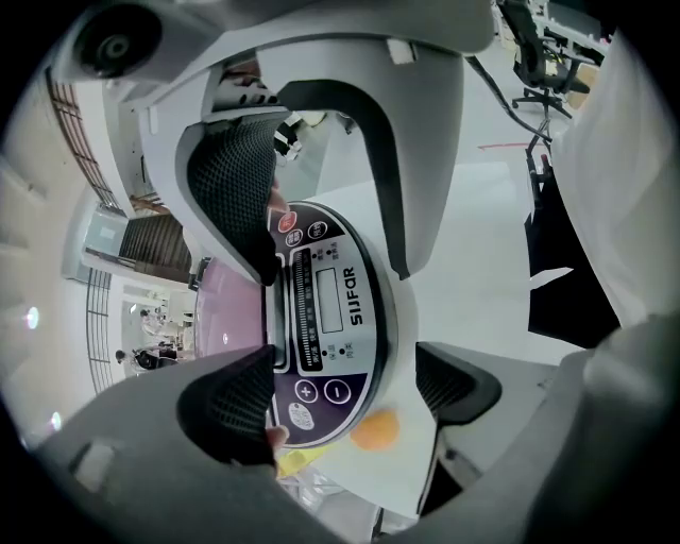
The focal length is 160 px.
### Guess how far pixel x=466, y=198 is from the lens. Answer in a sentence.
Along the camera's viewing axis, pixel x=466, y=198 is 8.9 inches out.

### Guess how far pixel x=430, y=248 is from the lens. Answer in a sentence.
Along the camera's viewing axis, pixel x=430, y=248 is 3.2 inches out.

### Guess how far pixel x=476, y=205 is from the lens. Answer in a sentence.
Along the camera's viewing axis, pixel x=476, y=205 is 8.5 inches out.

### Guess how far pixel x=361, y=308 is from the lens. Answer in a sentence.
Along the camera's viewing axis, pixel x=361, y=308 is 3.6 inches out.

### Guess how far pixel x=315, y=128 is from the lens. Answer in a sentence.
Along the camera's viewing axis, pixel x=315, y=128 is 68.2 inches out.

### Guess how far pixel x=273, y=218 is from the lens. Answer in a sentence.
Along the camera's viewing axis, pixel x=273, y=218 is 5.7 inches out.

